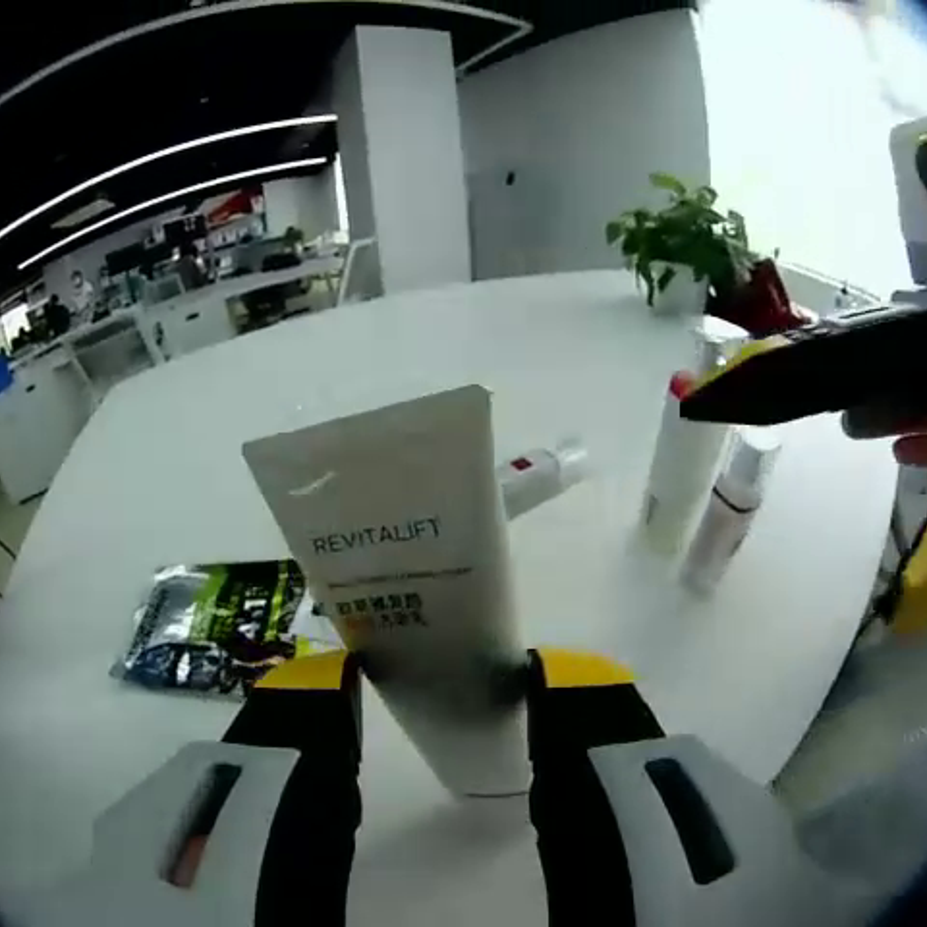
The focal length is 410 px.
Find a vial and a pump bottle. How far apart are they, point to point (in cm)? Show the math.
Vial: at (535, 472), depth ≈ 32.4 cm
Pump bottle: at (678, 449), depth ≈ 22.4 cm
Difference in the image plane ≈ 7.3 cm
Depth difference = 32.4 - 22.4 = 10.0 cm
Total distance = sqrt(difference in the image plane^2 + depth difference^2) = sqrt(7.3^2 + 10.0^2) = 12.4 cm
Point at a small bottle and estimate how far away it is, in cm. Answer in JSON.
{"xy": [723, 526], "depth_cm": 19.4}
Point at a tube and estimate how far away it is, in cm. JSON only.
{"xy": [404, 561], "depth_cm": 8.3}
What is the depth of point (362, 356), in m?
0.667
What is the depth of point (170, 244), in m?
3.436
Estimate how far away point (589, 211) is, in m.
2.342
